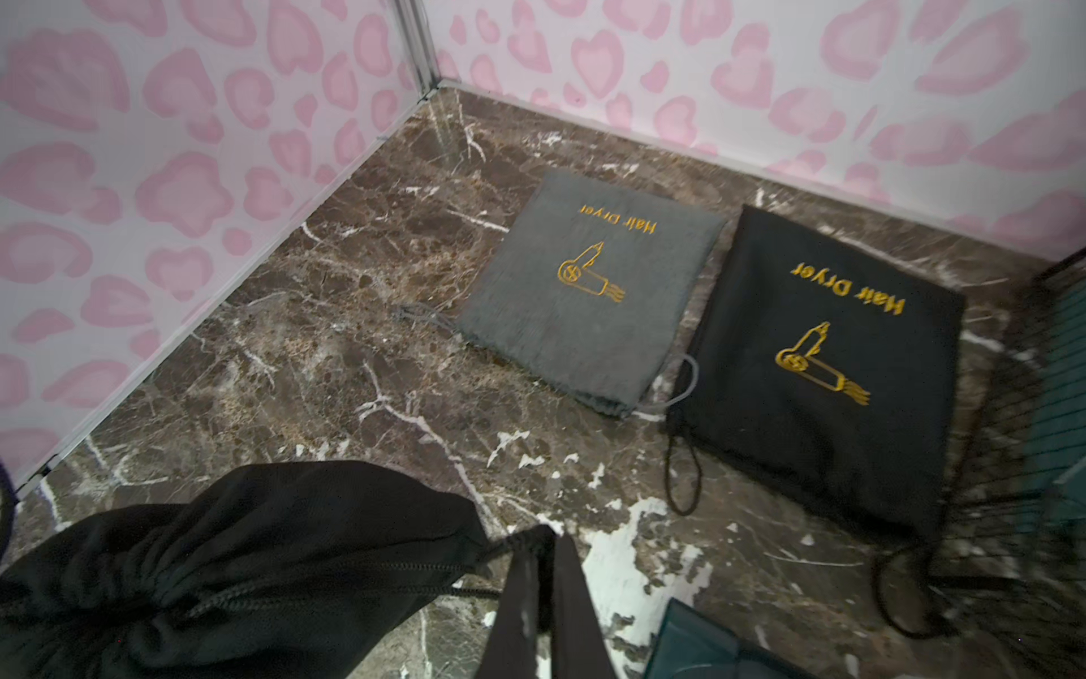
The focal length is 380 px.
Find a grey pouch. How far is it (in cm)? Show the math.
Location: (582, 288)
Edge pixels: (508, 234), (678, 323)
Apparent size = sqrt((678 - 508)^2 + (323 - 234)^2) = 192 px
Actual size: about 19.7 cm
Depth = focal length * actual size / apparent size = 380 * 19.7 / 192 = 39.0 cm
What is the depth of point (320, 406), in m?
0.355
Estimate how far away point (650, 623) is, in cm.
26.5
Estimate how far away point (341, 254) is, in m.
0.440
